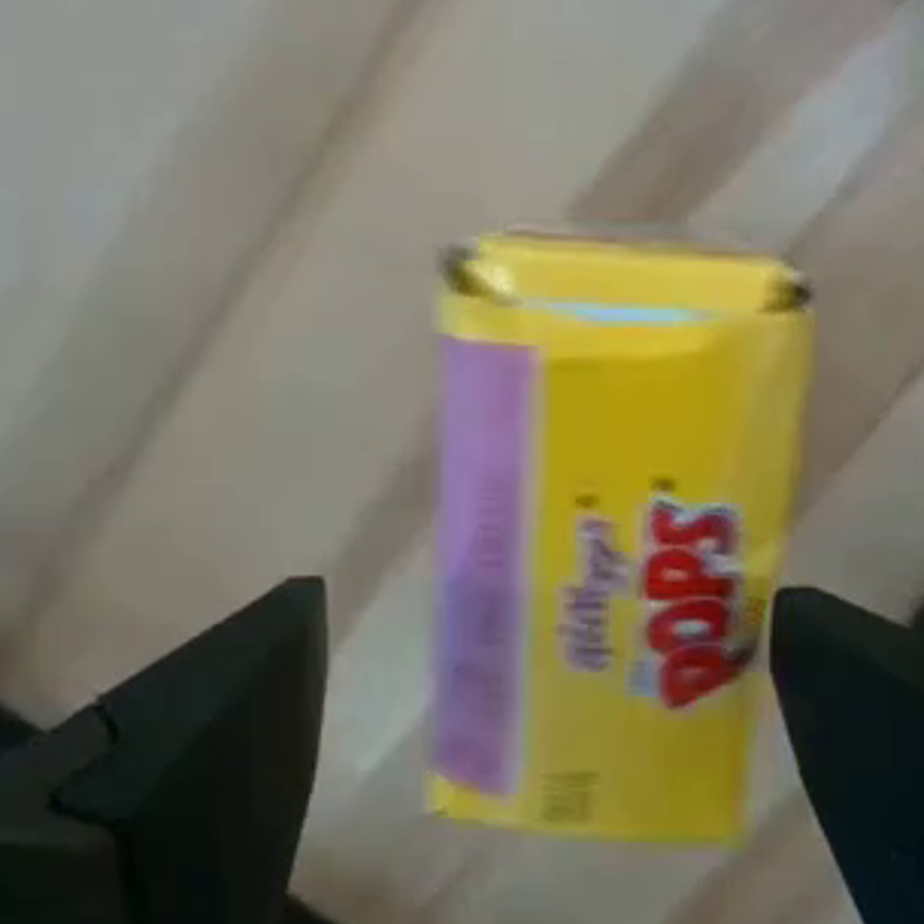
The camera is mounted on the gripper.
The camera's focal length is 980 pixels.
What's the z-distance of the yellow carton from the camera?
10.5 cm

How long is it, the yellow carton?
7.0 cm

I need the width of the yellow carton.
3.8 cm

